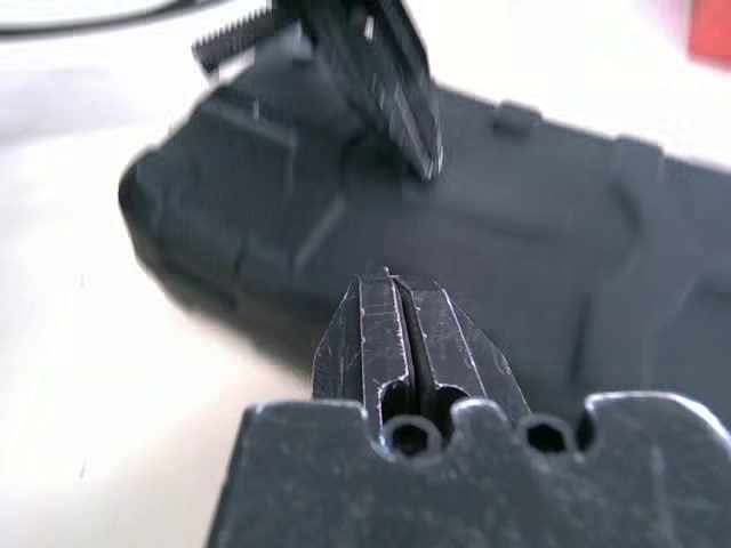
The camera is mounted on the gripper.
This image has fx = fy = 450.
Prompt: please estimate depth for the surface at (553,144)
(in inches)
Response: 6.6 in

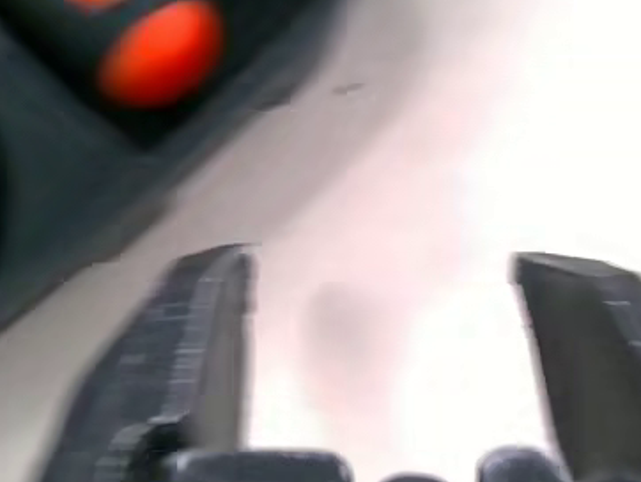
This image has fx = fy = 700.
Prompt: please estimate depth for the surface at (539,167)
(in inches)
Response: 5.8 in

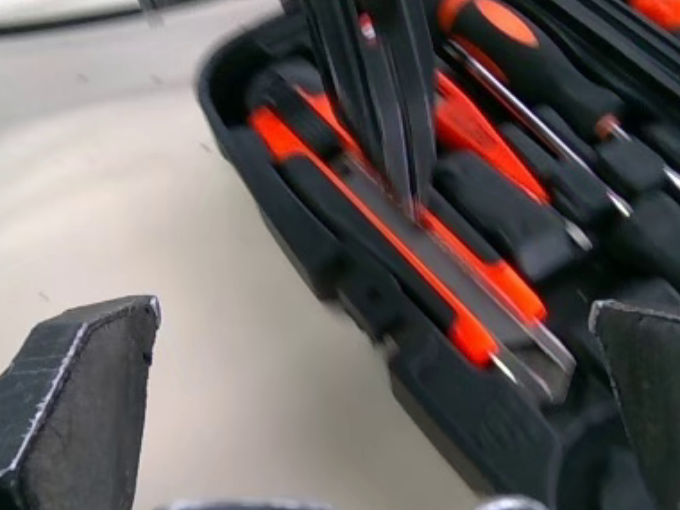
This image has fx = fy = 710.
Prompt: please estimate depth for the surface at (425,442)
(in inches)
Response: 8.0 in

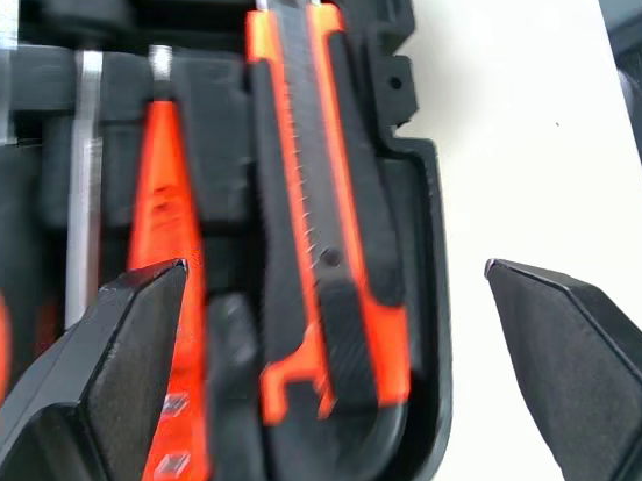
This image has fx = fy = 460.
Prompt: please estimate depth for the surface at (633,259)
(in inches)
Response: 7.2 in

